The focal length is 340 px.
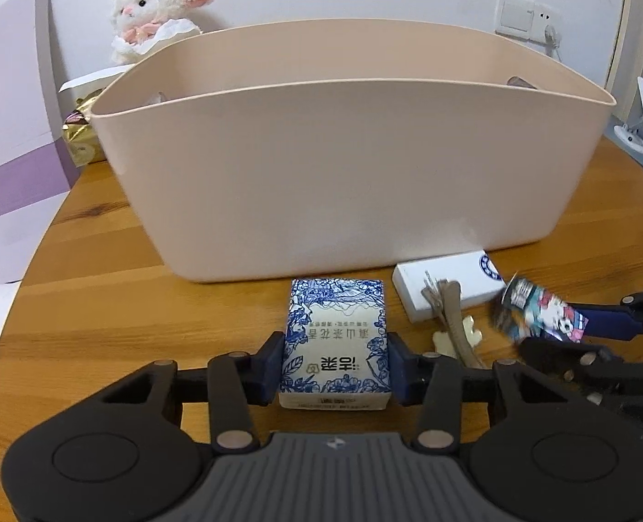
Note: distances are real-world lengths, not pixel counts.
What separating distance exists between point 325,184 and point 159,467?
122 mm

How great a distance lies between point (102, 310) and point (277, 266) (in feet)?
0.409

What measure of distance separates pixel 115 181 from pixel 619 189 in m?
0.552

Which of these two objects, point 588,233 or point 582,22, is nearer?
point 588,233

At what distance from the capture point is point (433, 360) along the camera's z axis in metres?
0.103

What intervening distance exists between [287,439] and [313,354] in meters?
0.078

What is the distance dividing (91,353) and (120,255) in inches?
3.25

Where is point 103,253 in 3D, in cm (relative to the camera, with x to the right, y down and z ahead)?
(-17.0, -0.6, 22.9)

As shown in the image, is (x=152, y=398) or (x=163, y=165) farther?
(x=163, y=165)

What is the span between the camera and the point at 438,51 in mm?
273

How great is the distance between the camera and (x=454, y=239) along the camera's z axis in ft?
0.607

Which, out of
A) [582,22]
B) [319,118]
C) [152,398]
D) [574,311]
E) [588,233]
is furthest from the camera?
[582,22]

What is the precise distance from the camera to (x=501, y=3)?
1.435 feet

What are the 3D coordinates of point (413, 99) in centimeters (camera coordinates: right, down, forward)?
(3.4, -6.0, 11.4)

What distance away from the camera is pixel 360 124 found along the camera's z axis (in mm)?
122

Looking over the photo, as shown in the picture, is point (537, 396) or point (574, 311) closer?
point (537, 396)

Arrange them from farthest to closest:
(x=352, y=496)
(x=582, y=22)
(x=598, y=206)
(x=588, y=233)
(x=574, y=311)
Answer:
(x=582, y=22) → (x=598, y=206) → (x=588, y=233) → (x=574, y=311) → (x=352, y=496)

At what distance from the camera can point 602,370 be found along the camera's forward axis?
96 millimetres

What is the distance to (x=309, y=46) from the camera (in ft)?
0.868

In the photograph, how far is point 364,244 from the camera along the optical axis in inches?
7.04

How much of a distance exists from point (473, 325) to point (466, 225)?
0.182ft

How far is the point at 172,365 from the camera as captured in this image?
0.307 ft

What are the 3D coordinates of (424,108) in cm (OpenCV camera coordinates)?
(3.9, -5.8, 11.8)
